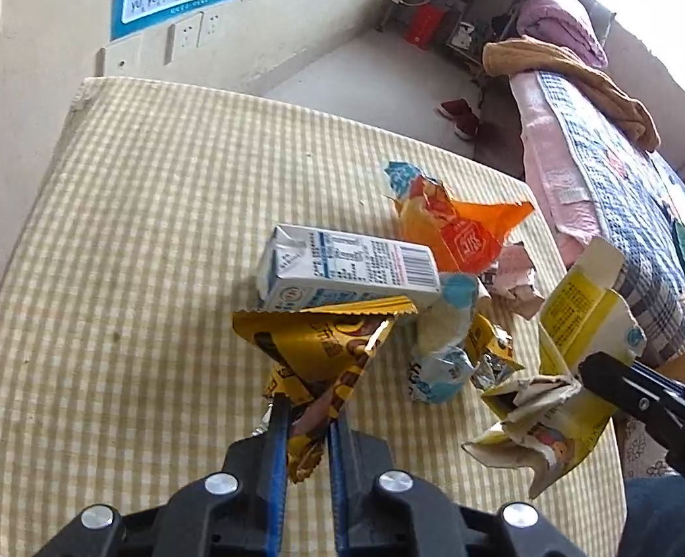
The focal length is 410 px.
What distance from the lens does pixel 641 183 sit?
2.720 ft

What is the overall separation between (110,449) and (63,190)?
0.633 ft

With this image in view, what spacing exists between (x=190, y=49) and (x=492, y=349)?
0.78m

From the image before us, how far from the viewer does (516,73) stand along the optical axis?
50.00 inches

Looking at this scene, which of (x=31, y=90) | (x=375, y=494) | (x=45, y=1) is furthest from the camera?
(x=31, y=90)

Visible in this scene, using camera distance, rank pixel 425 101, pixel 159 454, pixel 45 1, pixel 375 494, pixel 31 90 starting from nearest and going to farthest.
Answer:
1. pixel 375 494
2. pixel 159 454
3. pixel 45 1
4. pixel 31 90
5. pixel 425 101

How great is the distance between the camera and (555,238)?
53.1 centimetres

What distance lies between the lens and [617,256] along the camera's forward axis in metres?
0.17

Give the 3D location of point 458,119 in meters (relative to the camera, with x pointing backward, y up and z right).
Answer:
(-1.568, 0.667, 0.491)

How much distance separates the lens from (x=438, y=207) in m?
0.32

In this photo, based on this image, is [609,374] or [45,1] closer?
[609,374]

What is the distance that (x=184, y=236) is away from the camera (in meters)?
0.27

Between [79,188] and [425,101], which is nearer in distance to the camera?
[79,188]

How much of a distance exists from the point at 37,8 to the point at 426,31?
2224 millimetres

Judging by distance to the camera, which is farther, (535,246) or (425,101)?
(425,101)

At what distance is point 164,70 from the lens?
0.66 metres

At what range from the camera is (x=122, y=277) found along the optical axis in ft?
0.76

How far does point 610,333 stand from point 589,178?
1.813ft

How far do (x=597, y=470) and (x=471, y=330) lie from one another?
0.21m

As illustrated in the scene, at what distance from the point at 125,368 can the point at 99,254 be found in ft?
0.27

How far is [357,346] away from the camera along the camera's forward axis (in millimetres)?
118

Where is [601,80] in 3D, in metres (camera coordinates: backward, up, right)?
(-1.150, 0.746, 0.975)

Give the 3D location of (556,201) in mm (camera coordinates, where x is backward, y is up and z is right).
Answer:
(-586, 128, 348)
